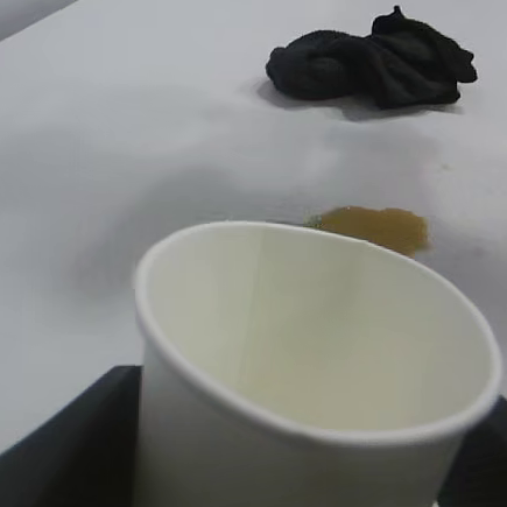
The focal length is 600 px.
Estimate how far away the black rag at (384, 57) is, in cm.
35.9
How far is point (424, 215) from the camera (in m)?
0.291
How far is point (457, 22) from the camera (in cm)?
47.9
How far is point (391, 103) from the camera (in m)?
0.355
